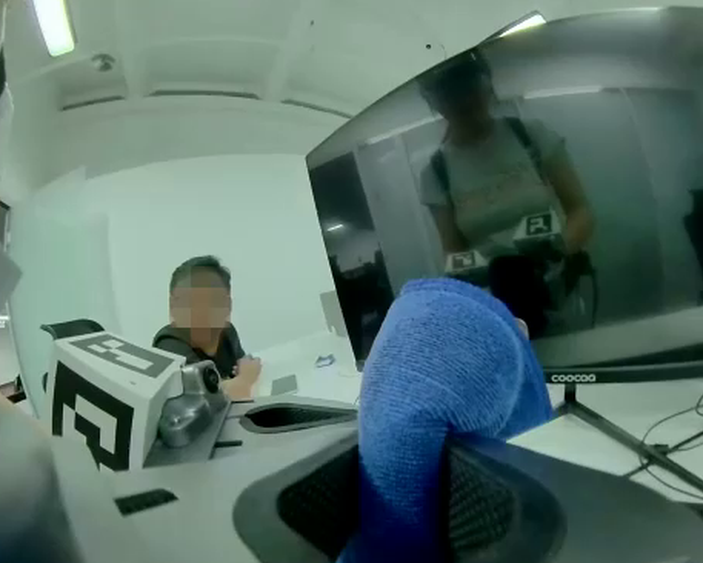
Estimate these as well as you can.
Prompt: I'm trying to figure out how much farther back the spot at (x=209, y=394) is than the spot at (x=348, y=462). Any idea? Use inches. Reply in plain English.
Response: Just about 2.7 inches.

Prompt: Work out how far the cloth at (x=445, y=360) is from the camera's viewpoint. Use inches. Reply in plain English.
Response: That's 2.8 inches.

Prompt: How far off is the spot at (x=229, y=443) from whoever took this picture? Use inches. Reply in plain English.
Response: Roughly 4.2 inches.

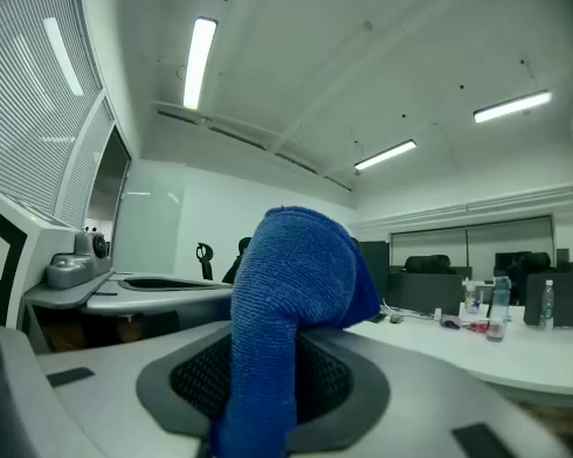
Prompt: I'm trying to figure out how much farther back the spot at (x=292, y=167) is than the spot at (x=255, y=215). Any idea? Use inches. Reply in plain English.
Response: Just about 30.4 inches.

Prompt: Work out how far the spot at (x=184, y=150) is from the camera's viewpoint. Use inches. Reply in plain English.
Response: That's 107.5 inches.

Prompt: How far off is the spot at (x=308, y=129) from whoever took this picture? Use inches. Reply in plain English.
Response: Roughly 124.2 inches.

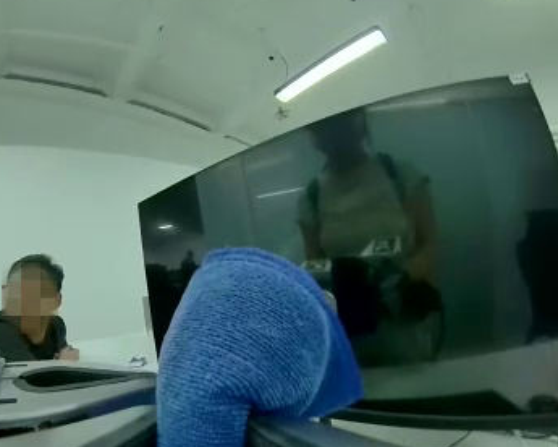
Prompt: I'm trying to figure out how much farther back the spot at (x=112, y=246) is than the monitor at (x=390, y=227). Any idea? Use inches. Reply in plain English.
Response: Just about 63.1 inches.

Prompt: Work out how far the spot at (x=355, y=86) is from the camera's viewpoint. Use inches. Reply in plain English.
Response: That's 127.0 inches.

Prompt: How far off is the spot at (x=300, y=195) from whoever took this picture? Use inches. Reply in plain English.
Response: Roughly 12.3 inches.

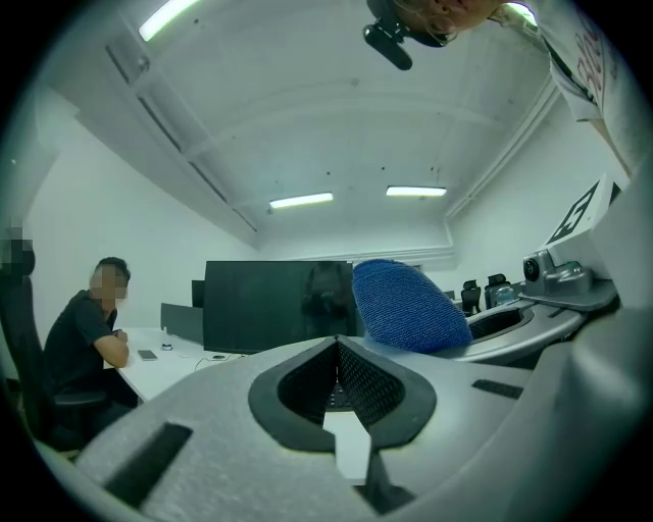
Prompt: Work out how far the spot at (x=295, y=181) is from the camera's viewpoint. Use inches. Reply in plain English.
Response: That's 115.4 inches.

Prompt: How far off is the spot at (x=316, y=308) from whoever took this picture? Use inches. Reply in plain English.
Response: Roughly 22.7 inches.

